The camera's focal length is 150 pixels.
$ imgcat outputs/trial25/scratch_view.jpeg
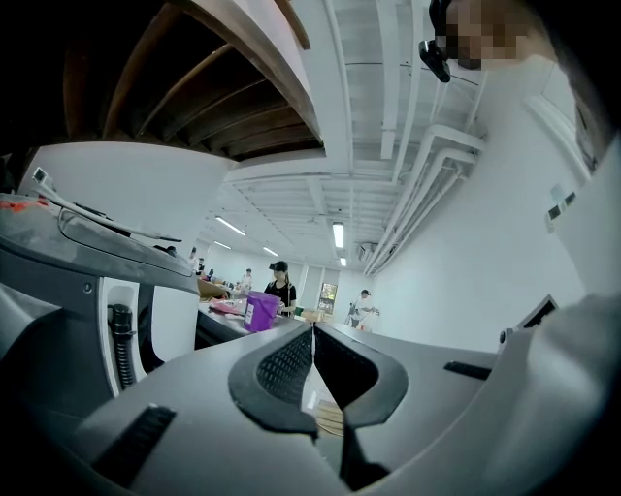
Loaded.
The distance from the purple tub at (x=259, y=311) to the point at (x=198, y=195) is 1.66 m.
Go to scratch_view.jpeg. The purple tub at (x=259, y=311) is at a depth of 0.60 m.
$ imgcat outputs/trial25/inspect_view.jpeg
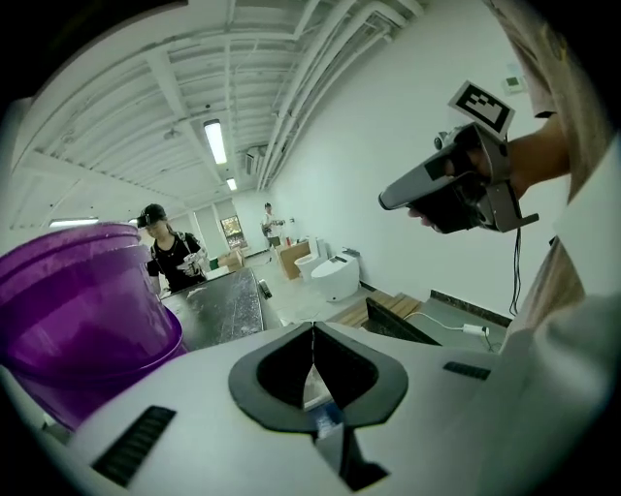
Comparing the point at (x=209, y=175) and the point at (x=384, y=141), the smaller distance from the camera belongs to the point at (x=384, y=141).
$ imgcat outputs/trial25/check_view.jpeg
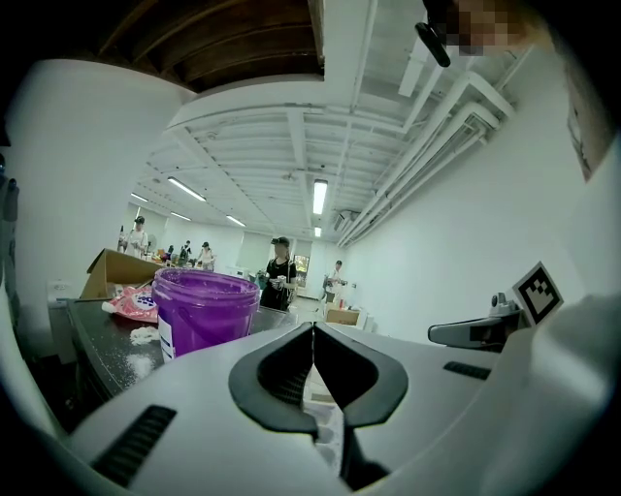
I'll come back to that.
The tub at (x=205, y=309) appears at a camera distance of 0.14 m.
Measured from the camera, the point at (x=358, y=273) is 3.90 m away.
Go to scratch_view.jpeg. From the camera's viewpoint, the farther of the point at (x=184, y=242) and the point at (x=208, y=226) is the point at (x=208, y=226).
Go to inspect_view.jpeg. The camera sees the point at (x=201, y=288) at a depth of 0.41 m.
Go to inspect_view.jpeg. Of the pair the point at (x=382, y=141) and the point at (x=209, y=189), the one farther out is the point at (x=209, y=189).
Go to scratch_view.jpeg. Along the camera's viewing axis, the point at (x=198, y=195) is 1.43 m out.
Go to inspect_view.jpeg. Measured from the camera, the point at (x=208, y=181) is 3.37 m away.
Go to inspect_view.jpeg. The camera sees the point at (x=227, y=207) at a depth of 4.42 m.
